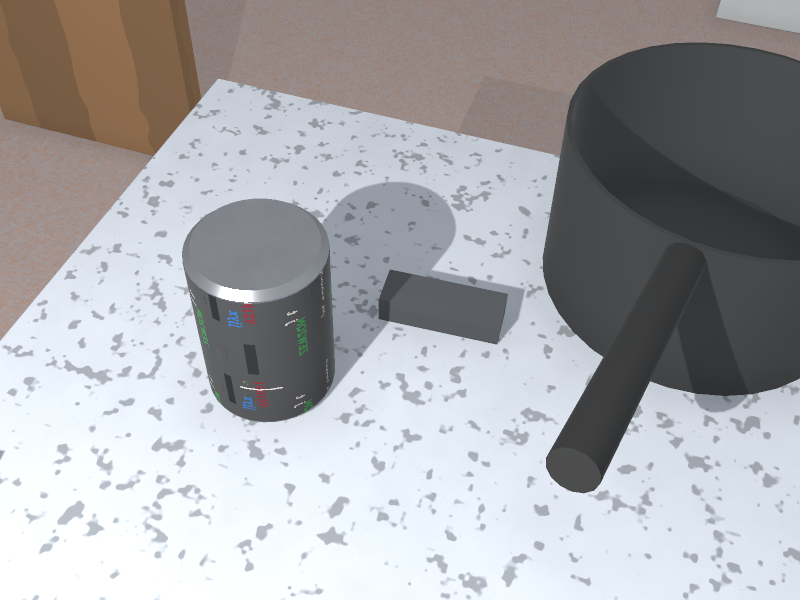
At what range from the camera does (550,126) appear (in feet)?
7.183

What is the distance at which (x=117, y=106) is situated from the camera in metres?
1.988

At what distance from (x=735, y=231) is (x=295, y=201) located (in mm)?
309

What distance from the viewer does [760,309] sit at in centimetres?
46.3

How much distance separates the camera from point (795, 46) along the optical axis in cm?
246.4

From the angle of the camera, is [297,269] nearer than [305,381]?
Yes

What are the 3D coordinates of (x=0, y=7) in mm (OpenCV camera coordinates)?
(-855, -626, 1888)

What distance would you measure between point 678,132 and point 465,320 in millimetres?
218

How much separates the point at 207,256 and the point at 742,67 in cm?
37.1

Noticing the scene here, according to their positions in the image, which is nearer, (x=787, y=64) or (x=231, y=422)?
(x=231, y=422)

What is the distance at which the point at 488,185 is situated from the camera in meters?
0.645

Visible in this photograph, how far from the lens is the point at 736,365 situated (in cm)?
50.1

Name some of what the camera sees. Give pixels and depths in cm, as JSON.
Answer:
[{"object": "can", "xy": [263, 307], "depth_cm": 42.6}, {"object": "pot", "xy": [695, 180], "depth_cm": 64.4}]

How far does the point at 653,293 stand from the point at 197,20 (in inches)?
90.83

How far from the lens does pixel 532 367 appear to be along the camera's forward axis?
21.04 inches

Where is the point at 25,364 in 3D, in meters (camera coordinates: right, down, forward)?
(-0.223, 0.038, 0.526)

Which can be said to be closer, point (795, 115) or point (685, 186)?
point (795, 115)

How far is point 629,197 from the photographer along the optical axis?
24.99 inches
